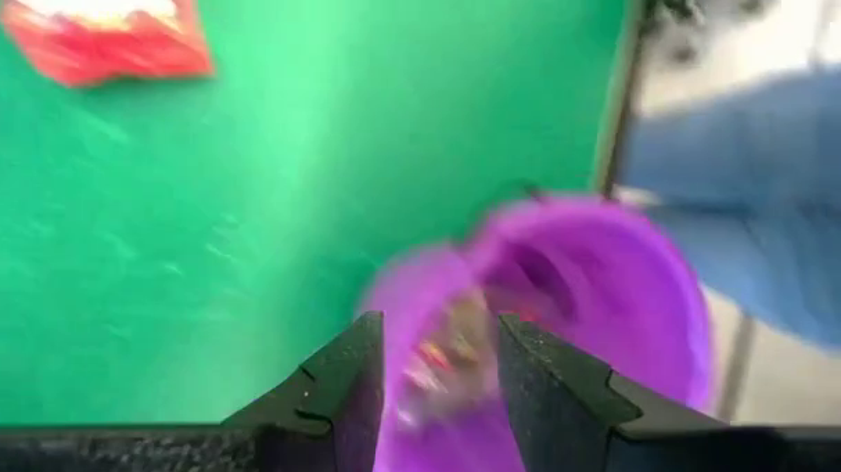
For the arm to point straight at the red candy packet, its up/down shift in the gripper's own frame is 8 cm up.
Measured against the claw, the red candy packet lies left.
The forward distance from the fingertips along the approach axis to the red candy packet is 13 cm.
